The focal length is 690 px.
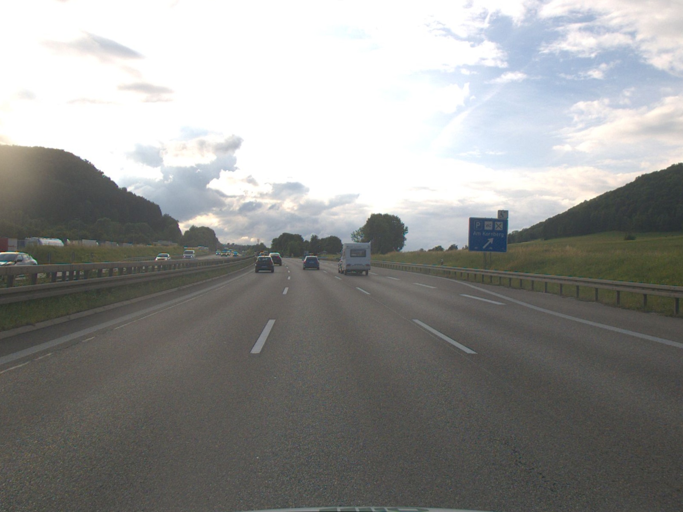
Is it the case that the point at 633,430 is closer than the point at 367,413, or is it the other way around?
the point at 633,430

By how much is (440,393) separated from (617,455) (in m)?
2.65

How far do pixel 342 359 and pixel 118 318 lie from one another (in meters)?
8.49

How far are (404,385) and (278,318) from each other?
30.2ft

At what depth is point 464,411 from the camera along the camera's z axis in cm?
696

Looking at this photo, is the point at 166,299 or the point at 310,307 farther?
the point at 166,299

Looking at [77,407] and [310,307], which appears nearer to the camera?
[77,407]

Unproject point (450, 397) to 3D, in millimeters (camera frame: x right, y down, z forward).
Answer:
(1208, 1496, 7664)

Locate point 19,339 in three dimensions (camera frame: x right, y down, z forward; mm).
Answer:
(-5940, 1477, 12680)

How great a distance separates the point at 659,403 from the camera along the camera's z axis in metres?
7.27

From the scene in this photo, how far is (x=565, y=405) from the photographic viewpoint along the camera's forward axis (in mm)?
7190

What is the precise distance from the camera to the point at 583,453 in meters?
5.42

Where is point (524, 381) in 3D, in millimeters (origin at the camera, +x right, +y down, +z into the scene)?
(2265, 1478, 8548)

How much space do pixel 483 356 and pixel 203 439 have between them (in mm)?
5991

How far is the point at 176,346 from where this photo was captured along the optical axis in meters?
12.0

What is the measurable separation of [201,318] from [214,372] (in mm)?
8245

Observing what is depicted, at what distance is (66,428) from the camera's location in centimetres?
621

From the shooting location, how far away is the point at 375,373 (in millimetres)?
9172

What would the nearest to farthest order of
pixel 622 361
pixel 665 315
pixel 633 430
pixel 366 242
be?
pixel 633 430 < pixel 622 361 < pixel 665 315 < pixel 366 242

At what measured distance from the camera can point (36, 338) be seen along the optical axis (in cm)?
1304

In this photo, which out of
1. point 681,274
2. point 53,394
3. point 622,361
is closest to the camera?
point 53,394

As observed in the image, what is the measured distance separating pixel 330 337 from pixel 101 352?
4.21 meters

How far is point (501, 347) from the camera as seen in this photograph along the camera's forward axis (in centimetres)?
1198
